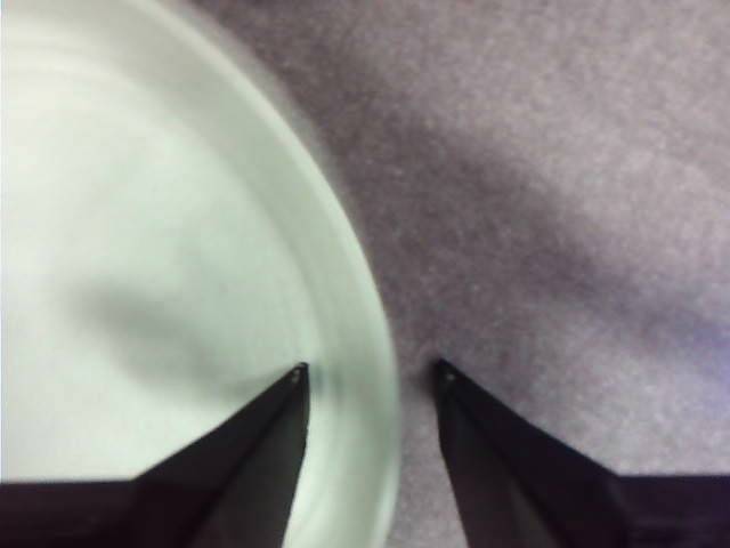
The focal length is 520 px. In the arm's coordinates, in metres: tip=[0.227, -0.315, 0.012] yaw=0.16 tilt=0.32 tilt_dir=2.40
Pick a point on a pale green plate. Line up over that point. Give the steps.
Pale green plate: at (184, 262)
Spot straight below the gripper: (373, 379)
Gap right in the picture: about -0.050 m
Gap up in the picture: about 0.030 m
Picture right, in the arm's axes = (cos(yaw), sin(yaw)) = (cos(0.16), sin(0.16)) = (0.987, 0.159)
Picture up, in the arm's axes = (-sin(yaw), cos(yaw)) = (-0.159, 0.987)
Move = gap right * picture right + gap up * picture up = -0.050 * (0.987, 0.159) + 0.030 * (-0.159, 0.987) = (-0.054, 0.022) m
New position = tip + move = (0.227, -0.315) + (-0.054, 0.022) = (0.173, -0.293) m
Length of the move = sqrt((-0.054)^2 + 0.022^2) = 0.058 m
Lined up already (within 0.02 m)? 0.058 >= 0.02, so no
